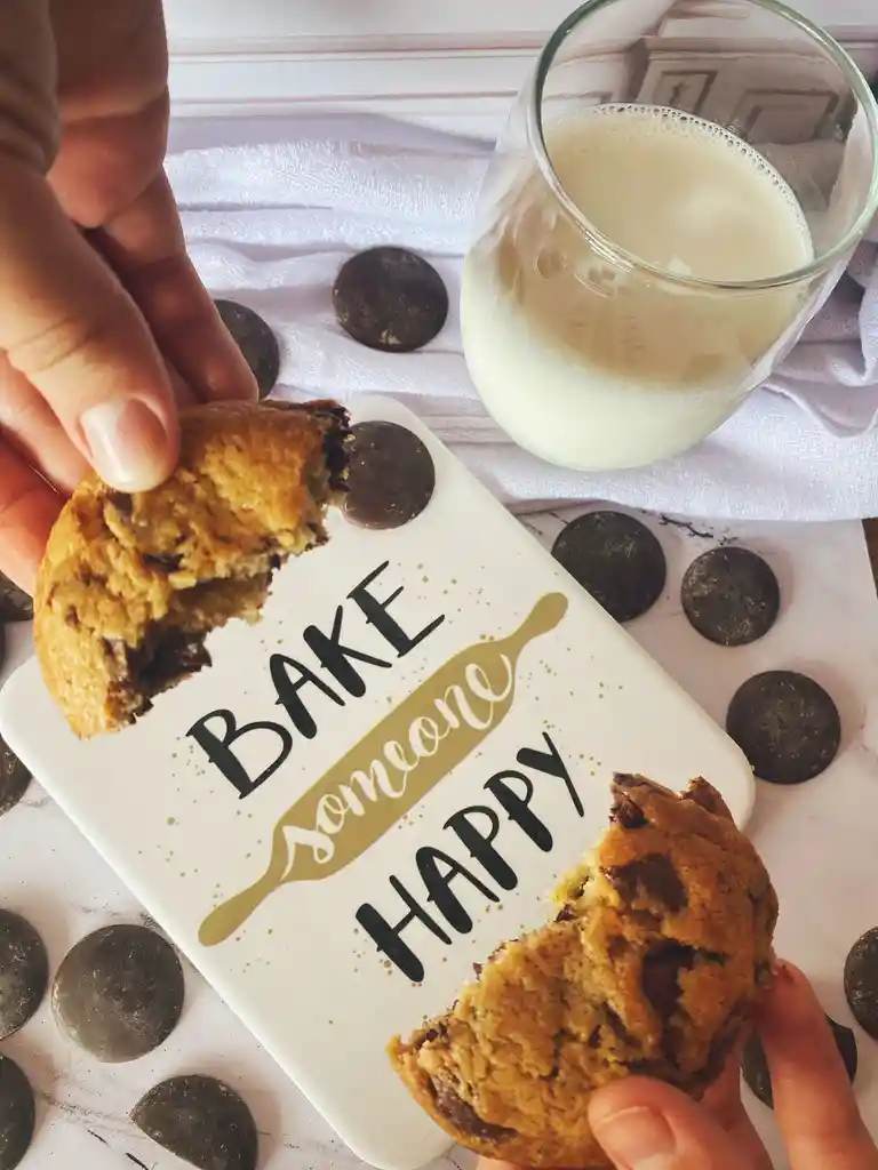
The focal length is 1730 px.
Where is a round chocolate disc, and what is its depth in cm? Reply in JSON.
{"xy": [119, 992], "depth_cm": 35.8}
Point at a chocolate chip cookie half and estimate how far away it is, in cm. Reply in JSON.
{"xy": [182, 554], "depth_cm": 28.2}
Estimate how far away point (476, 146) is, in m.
0.370
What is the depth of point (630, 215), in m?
0.323
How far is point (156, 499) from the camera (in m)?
0.282
